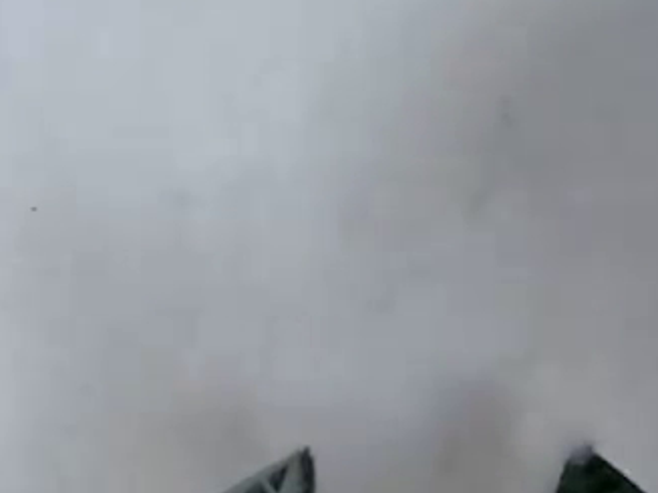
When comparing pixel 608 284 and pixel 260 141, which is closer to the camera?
pixel 608 284

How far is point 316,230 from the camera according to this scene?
160mm

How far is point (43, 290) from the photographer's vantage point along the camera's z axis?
0.170 metres

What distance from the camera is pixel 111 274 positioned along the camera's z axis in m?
0.170

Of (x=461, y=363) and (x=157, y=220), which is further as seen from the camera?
(x=157, y=220)

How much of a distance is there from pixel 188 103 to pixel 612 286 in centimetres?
8.7

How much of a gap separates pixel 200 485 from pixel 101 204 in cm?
5.8

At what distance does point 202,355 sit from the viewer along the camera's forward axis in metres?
0.161

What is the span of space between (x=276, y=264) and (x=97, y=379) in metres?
0.038

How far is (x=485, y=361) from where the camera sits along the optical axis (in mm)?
143

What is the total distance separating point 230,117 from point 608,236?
73mm

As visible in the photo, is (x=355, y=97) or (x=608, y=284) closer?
(x=608, y=284)

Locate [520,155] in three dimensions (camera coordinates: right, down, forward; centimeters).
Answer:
(3.2, -1.5, 15.1)

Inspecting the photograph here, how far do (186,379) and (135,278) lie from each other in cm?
2.2

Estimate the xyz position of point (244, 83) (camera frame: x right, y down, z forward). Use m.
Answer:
(-0.016, -0.030, 0.175)

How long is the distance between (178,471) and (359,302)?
0.042 metres

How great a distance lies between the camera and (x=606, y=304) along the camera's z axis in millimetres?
139

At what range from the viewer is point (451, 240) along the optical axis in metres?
0.151

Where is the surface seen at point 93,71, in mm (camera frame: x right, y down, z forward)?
(-47, -35, 186)

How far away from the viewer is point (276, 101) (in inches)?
6.73

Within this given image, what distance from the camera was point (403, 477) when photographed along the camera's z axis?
0.142 metres
